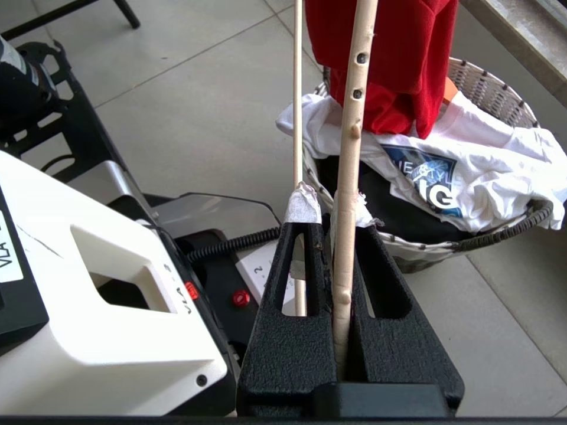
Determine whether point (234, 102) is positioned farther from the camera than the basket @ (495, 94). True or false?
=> true
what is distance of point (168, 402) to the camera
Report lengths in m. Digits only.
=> 0.35
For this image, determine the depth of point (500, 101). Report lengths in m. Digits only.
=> 0.63
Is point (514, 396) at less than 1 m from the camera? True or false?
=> true
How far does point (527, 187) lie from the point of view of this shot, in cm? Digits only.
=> 53
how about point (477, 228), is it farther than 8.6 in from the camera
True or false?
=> true
